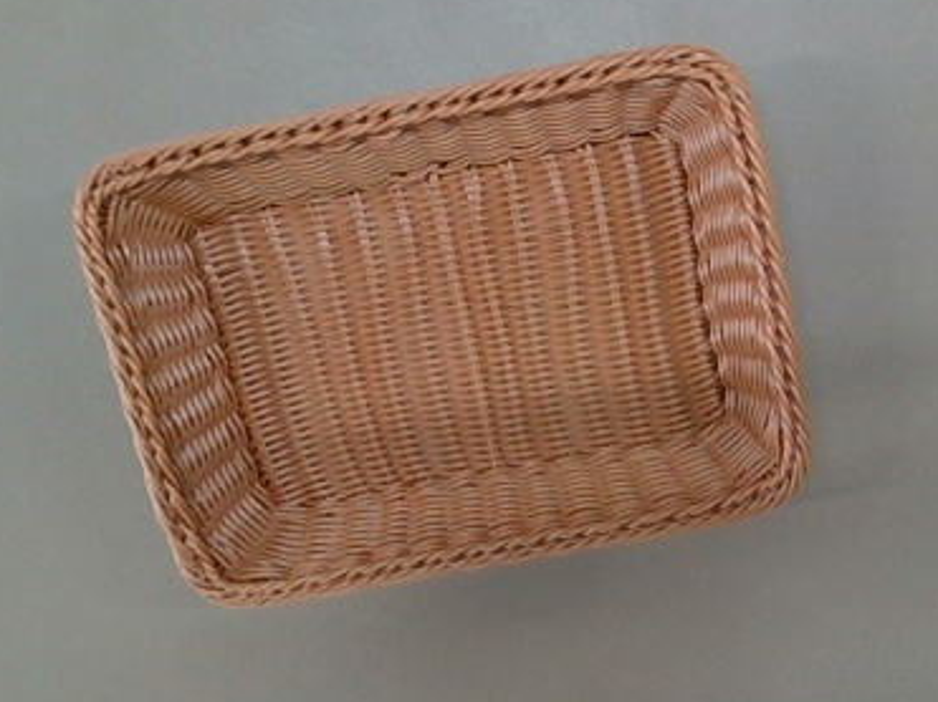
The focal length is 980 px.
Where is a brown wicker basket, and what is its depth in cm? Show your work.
Pixel: (456, 327)
Edge pixels: (122, 396), (781, 265)
Span in pixels = sqrt((781 - 122)**2 + (396 - 265)**2) = 672 px
Actual span ~ 34.1 cm
Distance = focal length * actual span / span in pixels = 980 * 34.1 / 672 = 49.7 cm
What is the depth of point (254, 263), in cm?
54.0
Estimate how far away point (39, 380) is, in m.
0.551
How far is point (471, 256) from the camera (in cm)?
54.1
